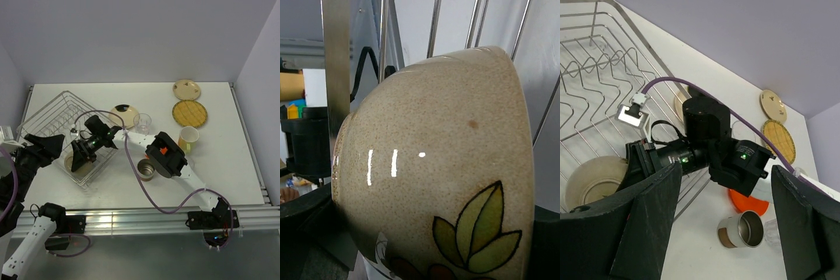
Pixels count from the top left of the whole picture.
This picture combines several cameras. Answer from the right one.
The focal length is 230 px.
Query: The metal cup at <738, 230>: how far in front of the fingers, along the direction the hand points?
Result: 3.0 inches
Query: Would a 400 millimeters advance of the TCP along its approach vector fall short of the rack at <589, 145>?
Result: no
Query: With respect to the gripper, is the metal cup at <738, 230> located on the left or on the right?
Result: right
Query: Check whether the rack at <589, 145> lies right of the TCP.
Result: no
